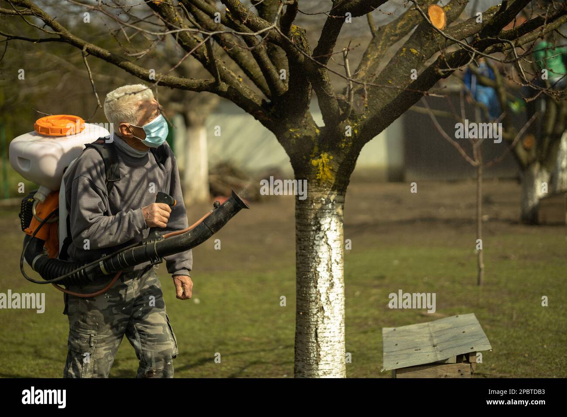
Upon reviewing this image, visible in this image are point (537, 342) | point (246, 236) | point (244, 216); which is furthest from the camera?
point (244, 216)

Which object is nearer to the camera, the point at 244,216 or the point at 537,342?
the point at 537,342

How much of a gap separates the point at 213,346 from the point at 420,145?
49.4ft

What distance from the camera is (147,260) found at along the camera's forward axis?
3184 mm

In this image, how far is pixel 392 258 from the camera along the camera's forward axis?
9.77 m

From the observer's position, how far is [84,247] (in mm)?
3146

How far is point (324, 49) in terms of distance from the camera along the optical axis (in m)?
3.40

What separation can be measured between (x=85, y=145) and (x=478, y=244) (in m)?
5.07

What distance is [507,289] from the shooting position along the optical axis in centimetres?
734

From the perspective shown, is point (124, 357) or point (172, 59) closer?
point (124, 357)

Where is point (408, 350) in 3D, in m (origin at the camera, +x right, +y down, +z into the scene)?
(0.84, 0.95, 4.05)

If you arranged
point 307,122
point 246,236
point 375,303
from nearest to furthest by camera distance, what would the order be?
point 307,122 < point 375,303 < point 246,236

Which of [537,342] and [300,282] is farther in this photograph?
[537,342]

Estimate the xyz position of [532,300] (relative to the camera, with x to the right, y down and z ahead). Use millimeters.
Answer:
(2799, 1031, 6777)

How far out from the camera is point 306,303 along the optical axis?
3.90 m

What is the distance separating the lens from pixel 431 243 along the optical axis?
10.7 meters

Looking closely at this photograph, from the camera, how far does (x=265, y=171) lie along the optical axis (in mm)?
19188

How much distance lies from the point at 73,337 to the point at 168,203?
3.02 feet

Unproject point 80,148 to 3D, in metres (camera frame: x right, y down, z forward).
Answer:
(-1.15, -0.34, 3.40)

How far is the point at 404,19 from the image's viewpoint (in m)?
4.31

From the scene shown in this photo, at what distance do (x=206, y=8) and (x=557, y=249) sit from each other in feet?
24.9

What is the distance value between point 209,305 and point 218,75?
4.50 meters

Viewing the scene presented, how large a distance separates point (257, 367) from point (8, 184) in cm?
1413
